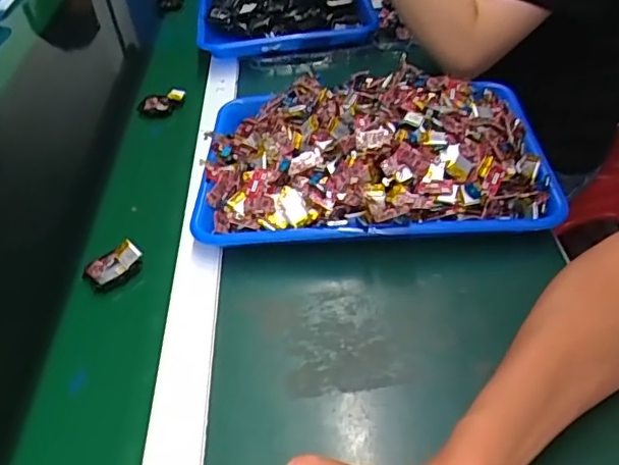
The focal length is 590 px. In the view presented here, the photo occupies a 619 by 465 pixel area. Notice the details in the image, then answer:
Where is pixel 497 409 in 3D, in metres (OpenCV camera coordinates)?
(0.106, 0.100, 0.335)

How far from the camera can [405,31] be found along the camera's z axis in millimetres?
828

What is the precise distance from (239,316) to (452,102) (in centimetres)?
30.6

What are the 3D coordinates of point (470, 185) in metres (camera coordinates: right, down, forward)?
(0.138, -0.040, 0.507)

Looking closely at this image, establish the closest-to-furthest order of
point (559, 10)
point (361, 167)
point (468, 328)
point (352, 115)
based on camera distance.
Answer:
point (468, 328)
point (361, 167)
point (352, 115)
point (559, 10)

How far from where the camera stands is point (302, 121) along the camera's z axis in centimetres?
60.1

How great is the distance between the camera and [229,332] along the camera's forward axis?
47.4 centimetres

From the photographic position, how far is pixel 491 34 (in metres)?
0.732

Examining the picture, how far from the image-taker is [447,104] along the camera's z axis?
0.595 m

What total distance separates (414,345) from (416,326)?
19 millimetres

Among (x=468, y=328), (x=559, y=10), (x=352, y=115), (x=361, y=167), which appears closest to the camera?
(x=468, y=328)

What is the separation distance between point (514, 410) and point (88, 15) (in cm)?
172.7

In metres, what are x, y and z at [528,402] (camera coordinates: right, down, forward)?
(0.127, 0.098, 0.344)

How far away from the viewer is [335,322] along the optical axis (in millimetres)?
473

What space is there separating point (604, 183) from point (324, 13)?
545mm

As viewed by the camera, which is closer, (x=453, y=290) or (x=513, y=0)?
(x=453, y=290)

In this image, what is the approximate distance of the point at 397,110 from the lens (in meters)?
0.591

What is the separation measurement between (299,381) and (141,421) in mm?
120

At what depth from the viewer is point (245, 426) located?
416mm

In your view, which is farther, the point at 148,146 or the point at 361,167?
the point at 148,146

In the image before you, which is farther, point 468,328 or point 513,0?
point 513,0

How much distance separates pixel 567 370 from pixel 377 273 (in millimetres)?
184

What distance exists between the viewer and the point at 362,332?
0.464m
